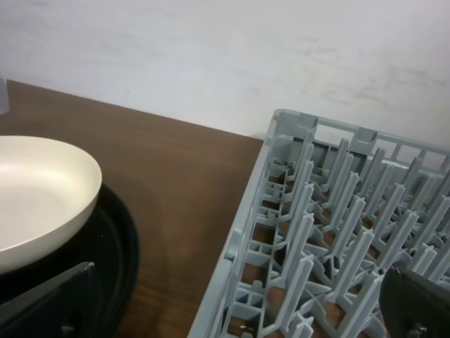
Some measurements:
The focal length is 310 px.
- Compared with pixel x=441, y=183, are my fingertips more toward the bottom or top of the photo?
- The fingertips are nearer the bottom of the photo than pixel x=441, y=183.
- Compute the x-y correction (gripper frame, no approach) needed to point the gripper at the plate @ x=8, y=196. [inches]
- Go 10.6 inches left and 4.0 inches down.
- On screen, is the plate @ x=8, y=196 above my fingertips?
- Yes.
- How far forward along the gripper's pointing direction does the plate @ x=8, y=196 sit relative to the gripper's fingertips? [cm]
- Around 22.9 centimeters forward.
